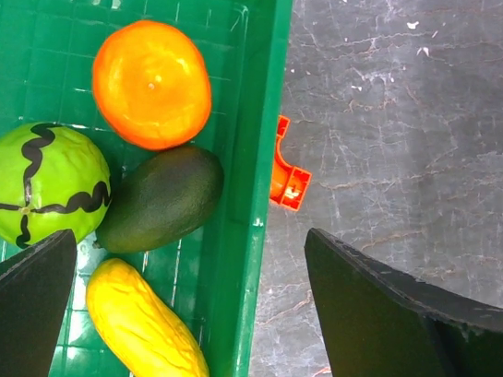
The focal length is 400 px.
which is closer to the gripper fingertips, the round orange fruit @ (151, 82) or the dark green avocado?
Answer:
The dark green avocado
what's the camera-frame offset from the oblong yellow fruit @ (146, 335) to the dark green avocado @ (160, 198) (left/right, up/down, forward/back)? (in cm)
Answer:
Right by 1.0 cm, up by 8.9 cm and back by 0.7 cm
